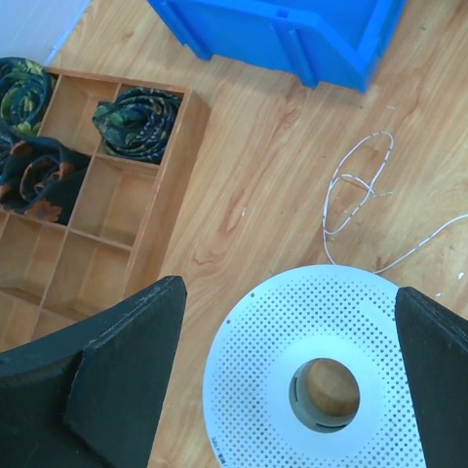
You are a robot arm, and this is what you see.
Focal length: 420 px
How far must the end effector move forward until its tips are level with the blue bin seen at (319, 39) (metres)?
0.274 m
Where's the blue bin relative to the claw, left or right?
right
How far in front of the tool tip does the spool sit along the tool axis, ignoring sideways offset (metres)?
0.084 m
